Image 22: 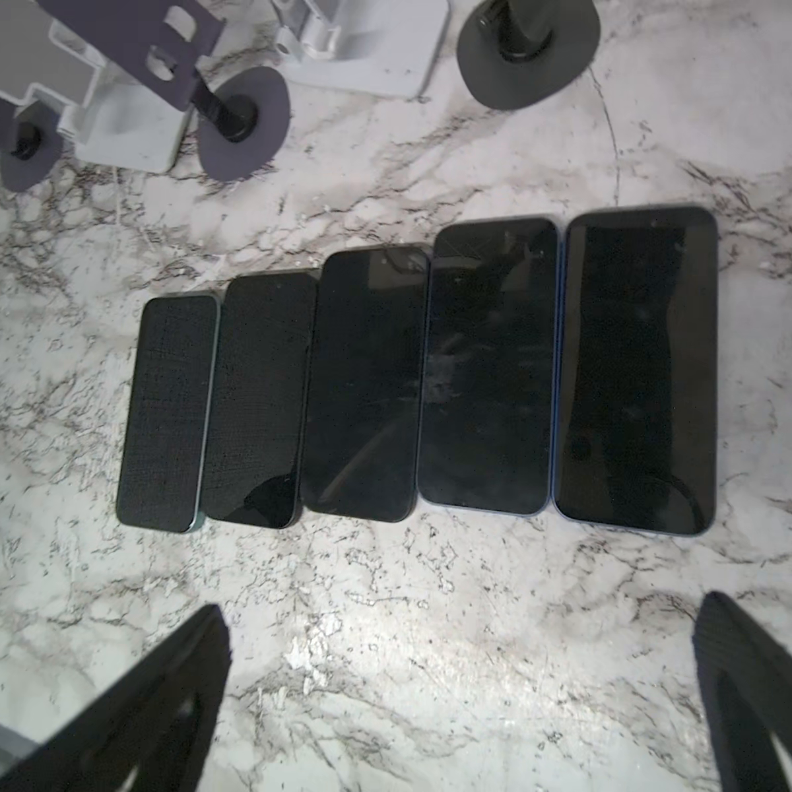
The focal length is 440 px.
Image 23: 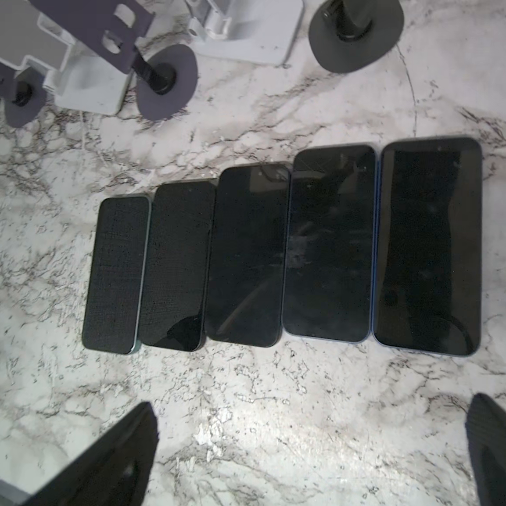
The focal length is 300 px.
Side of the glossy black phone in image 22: right.
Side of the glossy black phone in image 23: right.
